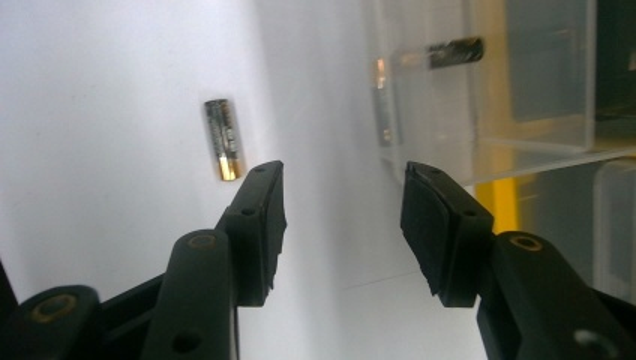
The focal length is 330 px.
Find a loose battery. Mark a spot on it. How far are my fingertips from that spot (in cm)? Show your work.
Where the fingertips would meet: pixel (343, 198), depth ~ 11.2 cm
Loose battery: pixel (224, 138), depth ~ 19.6 cm
Ahead = object depth - fingertip depth = 19.6 - 11.2 = 8.4 cm
Right of the fingertips ~ -6.5 cm
Down from the fingertips ~ -3.1 cm
Distance = sqrt(ahead**2 + right**2 + down**2) = sqrt(8.4**2 + (-6.5)**2 + (-3.1)**2) = 11.1 cm
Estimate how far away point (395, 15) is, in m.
0.21
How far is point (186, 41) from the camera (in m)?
0.20
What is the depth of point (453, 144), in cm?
23.1
